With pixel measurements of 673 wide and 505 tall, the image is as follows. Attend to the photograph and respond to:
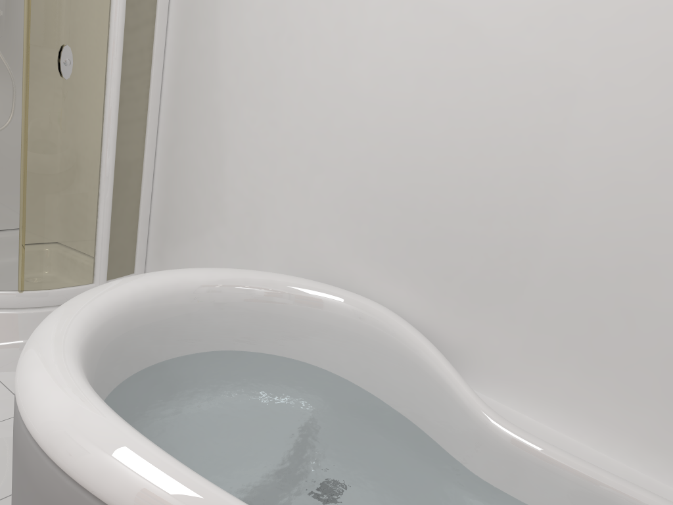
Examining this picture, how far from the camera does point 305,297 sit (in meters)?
1.70

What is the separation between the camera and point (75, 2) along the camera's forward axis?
188 cm

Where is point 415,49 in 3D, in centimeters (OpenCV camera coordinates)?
(22, -55, 160)

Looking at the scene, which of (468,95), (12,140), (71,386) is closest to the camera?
(71,386)

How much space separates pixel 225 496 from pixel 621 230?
103 centimetres

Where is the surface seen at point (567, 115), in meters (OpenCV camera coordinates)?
(0.55, -0.32, 1.38)

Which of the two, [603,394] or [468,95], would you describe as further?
[468,95]

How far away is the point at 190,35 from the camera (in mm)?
2125

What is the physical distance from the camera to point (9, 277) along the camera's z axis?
2.64 metres

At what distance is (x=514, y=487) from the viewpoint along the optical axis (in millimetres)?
1299

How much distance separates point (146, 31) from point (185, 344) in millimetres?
1203

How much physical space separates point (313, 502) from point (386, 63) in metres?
1.16

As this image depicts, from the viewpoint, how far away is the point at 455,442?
1399 mm

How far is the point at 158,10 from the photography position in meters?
2.13

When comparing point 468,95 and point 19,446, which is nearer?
point 19,446

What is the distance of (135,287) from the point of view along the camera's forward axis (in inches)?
58.0

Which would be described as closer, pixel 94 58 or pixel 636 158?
pixel 636 158

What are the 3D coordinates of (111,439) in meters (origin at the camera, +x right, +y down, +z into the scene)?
(-0.36, 0.30, 0.93)

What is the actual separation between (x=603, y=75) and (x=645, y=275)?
1.52 feet

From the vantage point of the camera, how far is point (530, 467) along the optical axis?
4.19 ft

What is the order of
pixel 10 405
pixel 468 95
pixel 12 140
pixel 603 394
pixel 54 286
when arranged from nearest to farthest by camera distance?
pixel 603 394 → pixel 468 95 → pixel 10 405 → pixel 54 286 → pixel 12 140

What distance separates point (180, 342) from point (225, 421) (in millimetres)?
326

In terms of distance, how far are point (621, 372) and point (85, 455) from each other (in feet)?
3.84
